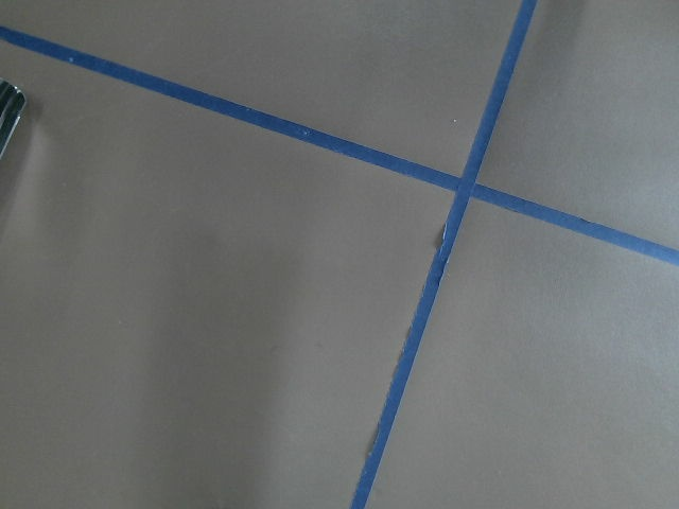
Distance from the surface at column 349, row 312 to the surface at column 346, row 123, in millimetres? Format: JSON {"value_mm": 133}
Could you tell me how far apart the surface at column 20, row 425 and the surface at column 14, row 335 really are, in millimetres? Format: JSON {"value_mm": 65}
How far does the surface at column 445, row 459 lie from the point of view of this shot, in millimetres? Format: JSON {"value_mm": 353}
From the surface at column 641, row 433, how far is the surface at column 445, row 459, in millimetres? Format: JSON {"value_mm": 144}
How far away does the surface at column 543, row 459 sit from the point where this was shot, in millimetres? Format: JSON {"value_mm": 354}
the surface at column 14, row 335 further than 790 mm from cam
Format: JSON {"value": false}
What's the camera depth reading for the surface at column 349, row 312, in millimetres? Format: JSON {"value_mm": 348}
